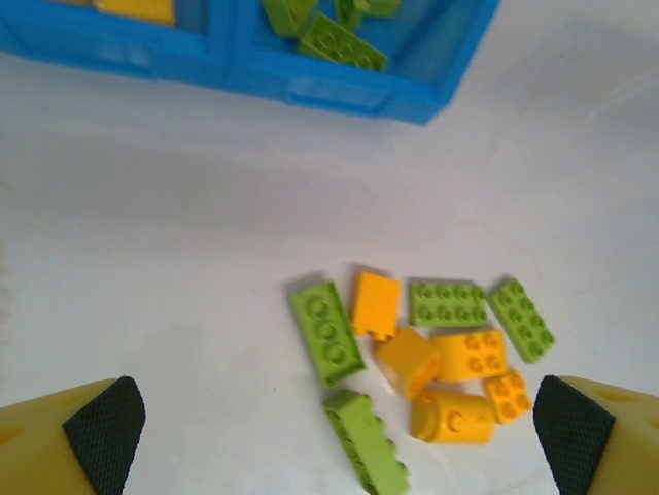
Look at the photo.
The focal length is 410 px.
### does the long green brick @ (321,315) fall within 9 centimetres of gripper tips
no

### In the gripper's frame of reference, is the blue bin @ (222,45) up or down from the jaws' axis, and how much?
7.6 centimetres up

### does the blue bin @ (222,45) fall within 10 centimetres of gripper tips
no

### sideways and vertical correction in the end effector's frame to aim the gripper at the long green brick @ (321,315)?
0.8 centimetres to the left; 8.4 centimetres down

